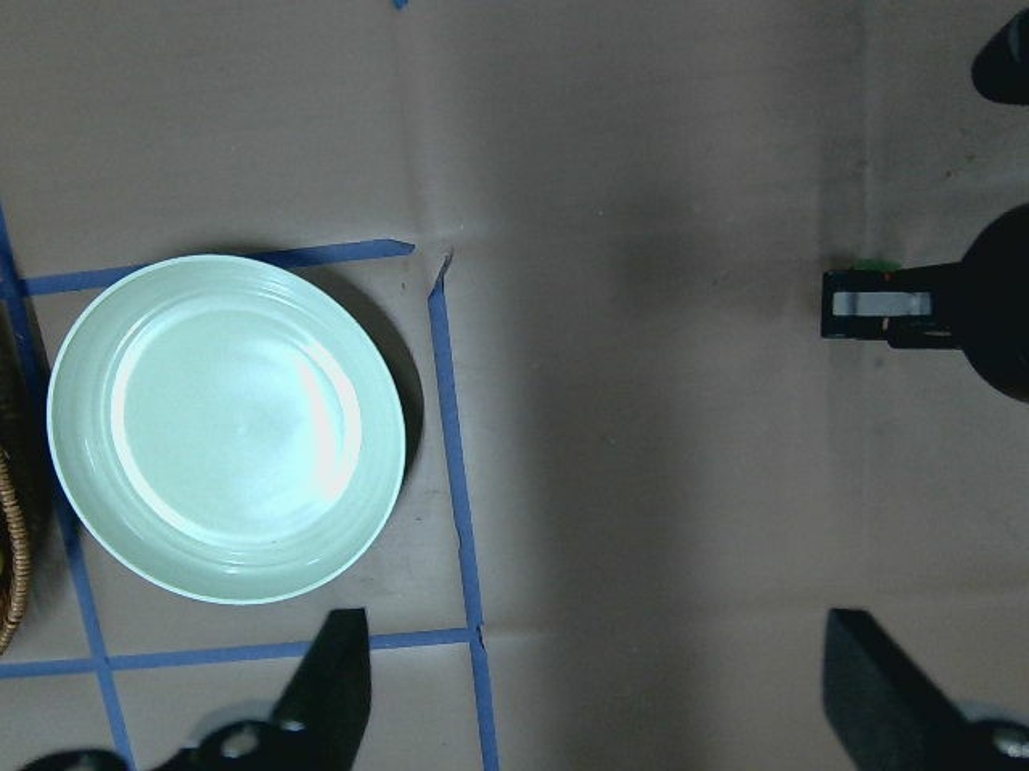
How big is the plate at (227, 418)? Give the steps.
Real size ~ 19.2 cm
Edge pixels: (49, 429), (402, 429)
Apparent size = 402 - 49 = 353 px
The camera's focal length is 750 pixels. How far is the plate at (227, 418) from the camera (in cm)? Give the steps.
Distance from the camera = focal length * real size / apparent size = 750 * 19.2 / 353 = 40.8 cm
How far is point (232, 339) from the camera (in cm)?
41.7
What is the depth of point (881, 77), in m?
0.391
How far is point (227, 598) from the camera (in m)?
0.431
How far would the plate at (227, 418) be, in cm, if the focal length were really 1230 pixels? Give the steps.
Distance from the camera = focal length * real size / apparent size = 1230 * 19.2 / 353 = 66.9 cm
